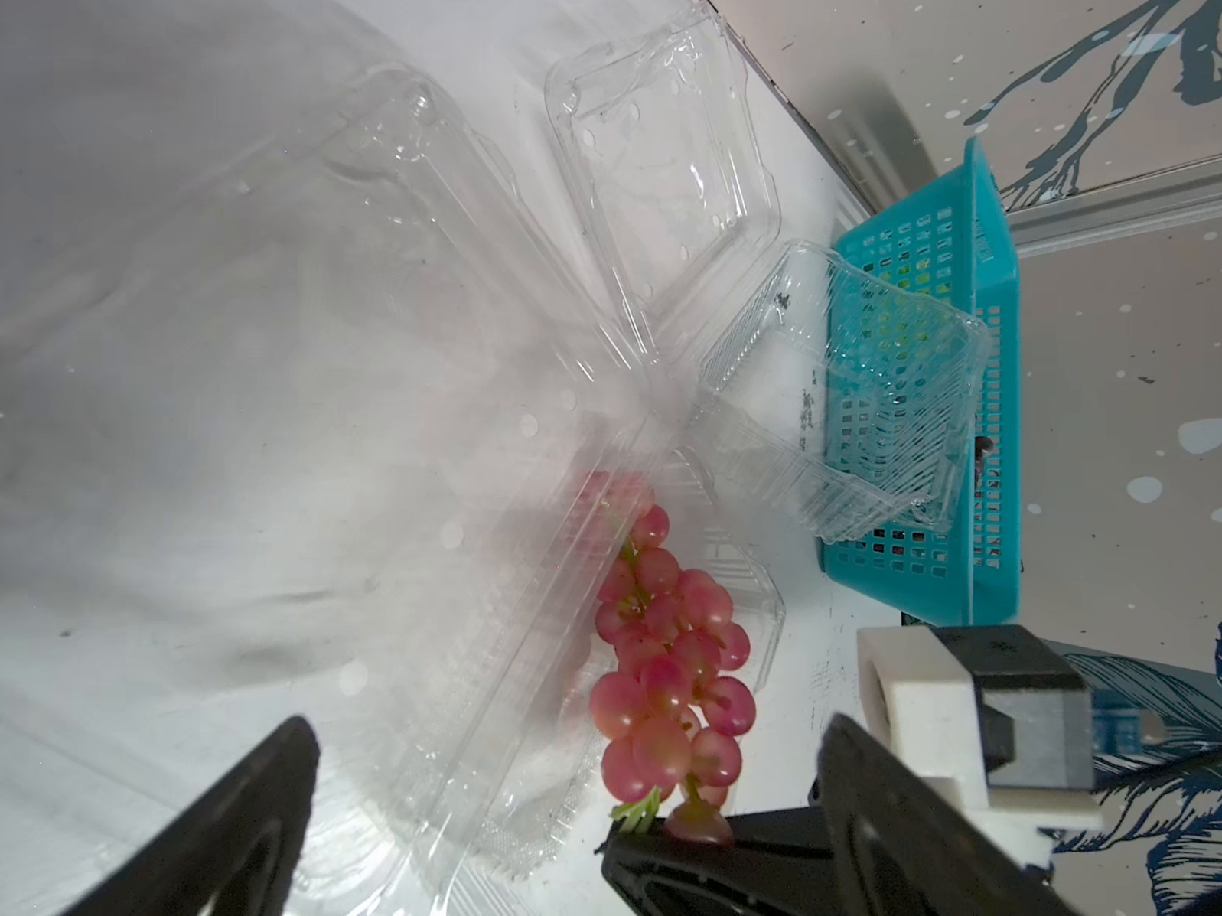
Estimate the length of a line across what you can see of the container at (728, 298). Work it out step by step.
True size ≈ 35.3 cm
Opposite edges: (559, 63), (952, 520)
Size in pixels = √((952 - 559)² + (520 - 63)²) = 603 px
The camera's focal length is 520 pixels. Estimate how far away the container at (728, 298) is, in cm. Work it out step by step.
Distance from the camera = focal length × true size / size in pixels = 520 × 35.3 / 603 = 30.4 cm
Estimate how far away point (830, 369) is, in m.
0.442
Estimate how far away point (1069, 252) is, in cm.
57.0
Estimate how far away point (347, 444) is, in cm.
16.6
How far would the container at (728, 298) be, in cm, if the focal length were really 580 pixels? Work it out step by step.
Distance from the camera = focal length × true size / size in pixels = 580 × 35.3 / 603 = 34.0 cm
